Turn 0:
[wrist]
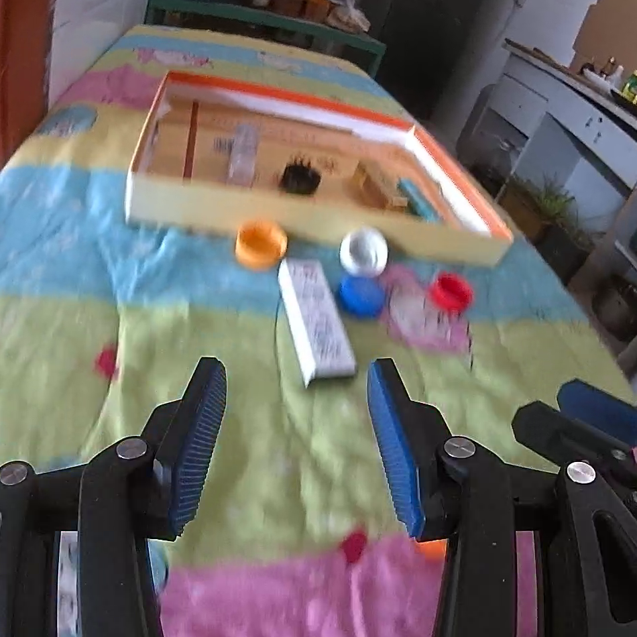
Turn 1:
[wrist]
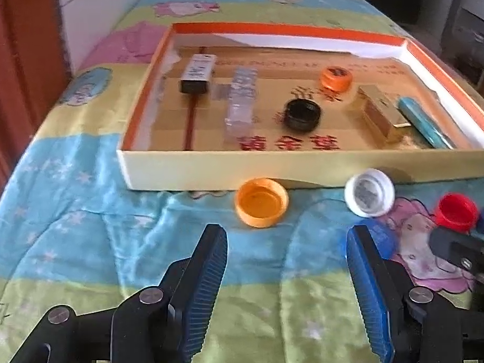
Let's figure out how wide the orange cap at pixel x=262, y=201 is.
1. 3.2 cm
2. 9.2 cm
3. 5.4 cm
1
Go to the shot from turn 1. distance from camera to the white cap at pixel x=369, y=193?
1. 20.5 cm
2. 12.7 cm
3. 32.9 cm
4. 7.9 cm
1
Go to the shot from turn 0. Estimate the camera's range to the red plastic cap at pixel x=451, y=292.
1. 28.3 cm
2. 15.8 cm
1
